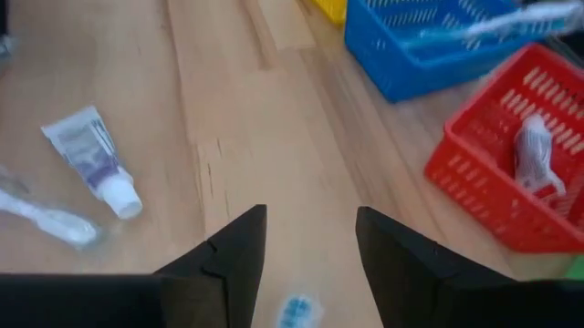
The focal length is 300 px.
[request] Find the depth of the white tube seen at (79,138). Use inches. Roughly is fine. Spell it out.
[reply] eight inches
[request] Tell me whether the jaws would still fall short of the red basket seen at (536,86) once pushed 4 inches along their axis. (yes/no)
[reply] yes
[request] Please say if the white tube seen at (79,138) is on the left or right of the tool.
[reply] left
